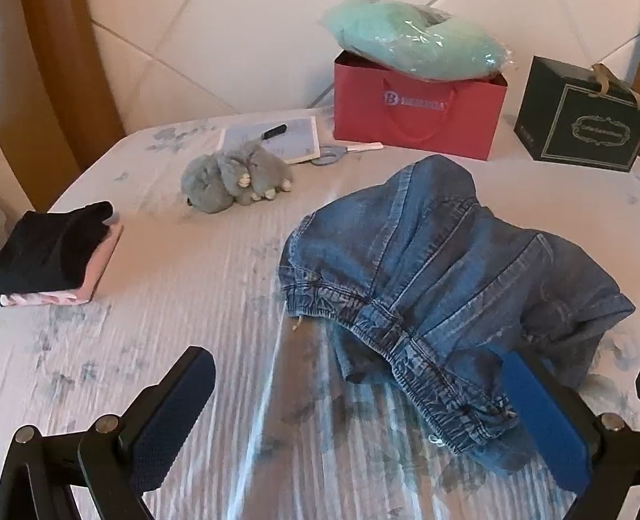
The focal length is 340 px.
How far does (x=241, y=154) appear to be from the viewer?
0.46 metres

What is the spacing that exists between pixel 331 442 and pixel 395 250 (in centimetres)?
18.5

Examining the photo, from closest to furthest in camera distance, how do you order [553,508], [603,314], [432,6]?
[553,508] < [603,314] < [432,6]

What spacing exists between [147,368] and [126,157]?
0.48 metres

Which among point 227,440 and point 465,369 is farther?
point 227,440

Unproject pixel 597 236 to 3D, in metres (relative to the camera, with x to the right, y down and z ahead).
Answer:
(0.432, -0.034, 0.407)

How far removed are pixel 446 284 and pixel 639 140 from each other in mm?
636

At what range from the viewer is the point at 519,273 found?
254 millimetres

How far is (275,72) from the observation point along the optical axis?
0.73 metres

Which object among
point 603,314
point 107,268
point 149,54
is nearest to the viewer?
point 603,314

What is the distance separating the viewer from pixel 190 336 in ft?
1.18

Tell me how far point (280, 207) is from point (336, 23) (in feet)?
0.99

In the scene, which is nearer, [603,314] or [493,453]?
[493,453]

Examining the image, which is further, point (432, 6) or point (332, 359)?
point (432, 6)

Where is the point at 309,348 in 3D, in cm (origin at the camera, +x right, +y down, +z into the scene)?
(-1.1, 9.1, 34.5)

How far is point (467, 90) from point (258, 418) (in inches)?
20.14

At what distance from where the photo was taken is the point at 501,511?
21.6 centimetres

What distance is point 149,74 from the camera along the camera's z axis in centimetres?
70.6

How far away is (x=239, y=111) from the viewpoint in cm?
80.8

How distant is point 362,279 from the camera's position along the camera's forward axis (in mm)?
311

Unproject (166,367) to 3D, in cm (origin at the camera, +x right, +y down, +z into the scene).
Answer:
(-17.0, 11.7, 33.8)

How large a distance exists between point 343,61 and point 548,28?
597 mm

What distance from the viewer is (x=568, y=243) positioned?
325mm
